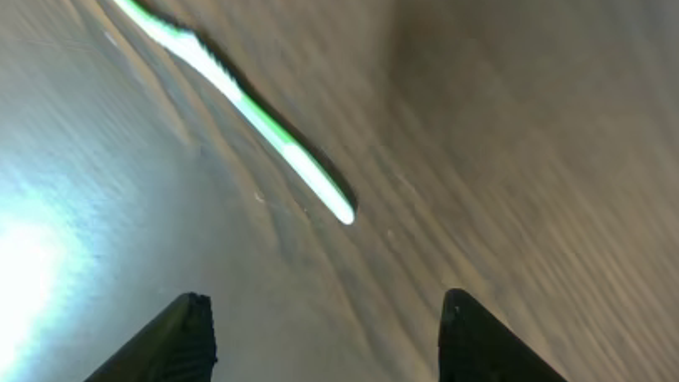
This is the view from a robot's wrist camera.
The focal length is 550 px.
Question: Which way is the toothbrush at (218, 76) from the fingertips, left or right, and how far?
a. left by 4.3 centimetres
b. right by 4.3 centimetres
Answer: a. left by 4.3 centimetres

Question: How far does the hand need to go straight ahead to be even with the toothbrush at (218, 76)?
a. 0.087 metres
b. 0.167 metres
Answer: b. 0.167 metres

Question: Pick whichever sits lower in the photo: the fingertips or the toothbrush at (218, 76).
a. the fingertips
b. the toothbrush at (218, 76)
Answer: a. the fingertips

